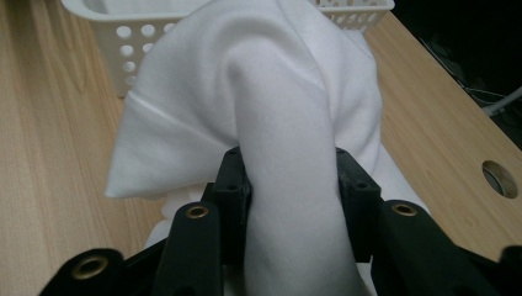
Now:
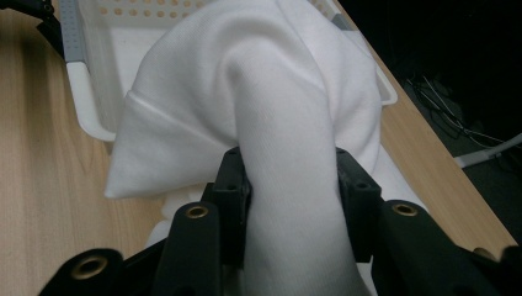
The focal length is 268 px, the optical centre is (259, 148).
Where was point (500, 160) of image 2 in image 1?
[503, 116]
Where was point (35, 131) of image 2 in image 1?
[23, 55]
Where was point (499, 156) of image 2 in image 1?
[502, 111]
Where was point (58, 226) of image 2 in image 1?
[58, 138]
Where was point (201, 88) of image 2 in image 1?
moved
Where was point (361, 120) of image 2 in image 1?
moved
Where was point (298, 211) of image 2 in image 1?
moved
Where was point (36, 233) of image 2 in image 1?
[36, 144]
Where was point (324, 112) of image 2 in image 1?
moved
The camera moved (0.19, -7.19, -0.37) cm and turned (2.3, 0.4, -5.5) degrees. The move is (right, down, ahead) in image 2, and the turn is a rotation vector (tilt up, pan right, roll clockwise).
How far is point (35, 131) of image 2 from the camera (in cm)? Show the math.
Same point in image 1: (23, 55)
Lens distortion: small
With the camera's turn undone = (23, 55) rotated by (-2.3, -0.4, 5.5) degrees = (33, 44)
Disparity in y = 44 - 131 = -87 px
Pixels from centre = 44 - 148 = -104 px
Depth = (focal length × move down - pixels from centre × move ahead) / disparity = (268 × (-7.19) - (-104) × (-0.37)) / (-87) = (-1926.92 - 38.48) / (-87) = -1965.4 / (-87) = 22.6 cm
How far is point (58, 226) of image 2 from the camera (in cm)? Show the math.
Same point in image 1: (58, 138)
Lens distortion: small
With the camera's turn undone = (58, 138) rotated by (-2.3, -0.4, 5.5) degrees = (57, 129)
Disparity in y = 129 - 226 = -97 px
Pixels from centre = 129 - 148 = -19 px
Depth = (focal length × move down - pixels from centre × move ahead) / disparity = (268 × (-7.19) - (-19) × (-0.37)) / (-97) = (-1926.92 - 7.03) / (-97) = -1933.95 / (-97) = 19.9 cm
